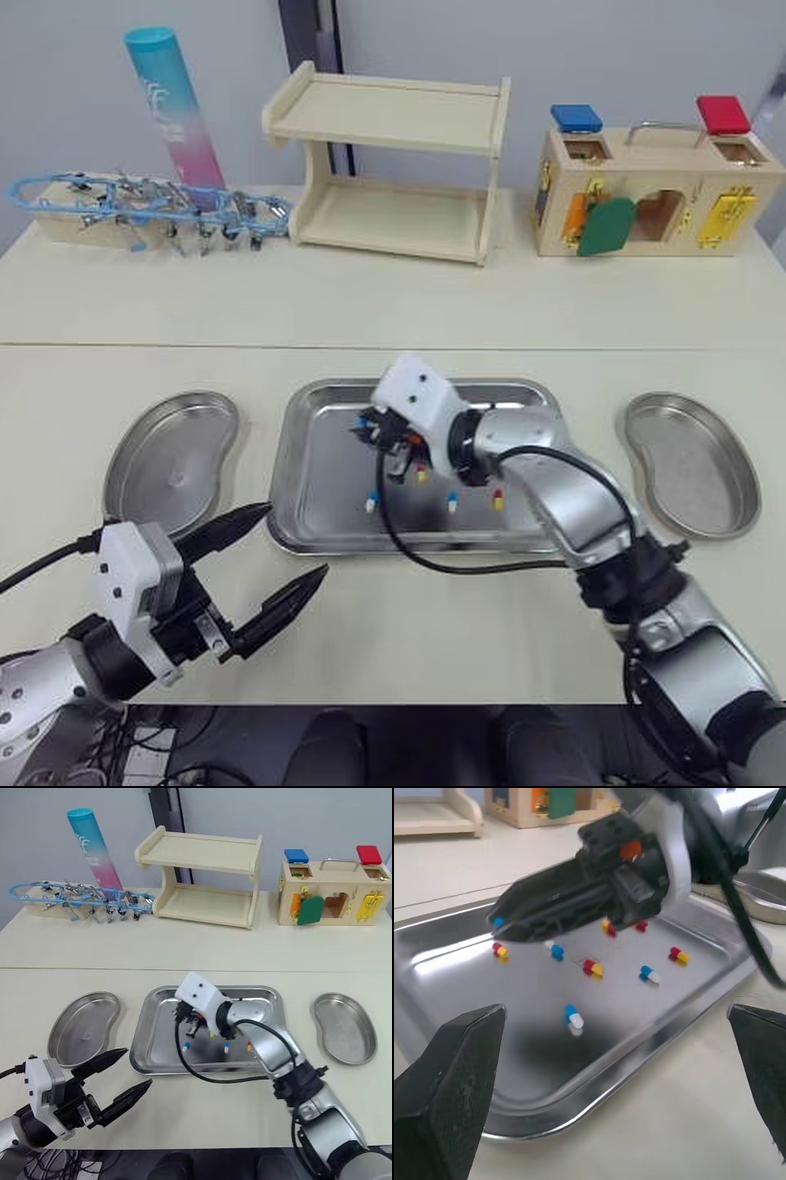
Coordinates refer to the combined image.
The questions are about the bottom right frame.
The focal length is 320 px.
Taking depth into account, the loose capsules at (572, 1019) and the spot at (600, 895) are 86 mm apart.
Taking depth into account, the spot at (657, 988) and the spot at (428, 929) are 193 mm apart.
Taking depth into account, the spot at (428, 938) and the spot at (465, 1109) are 228 mm apart.
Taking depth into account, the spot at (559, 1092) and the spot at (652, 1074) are 56 mm apart.
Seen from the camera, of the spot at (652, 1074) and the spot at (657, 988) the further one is the spot at (657, 988).
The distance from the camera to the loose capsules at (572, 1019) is 219 mm.
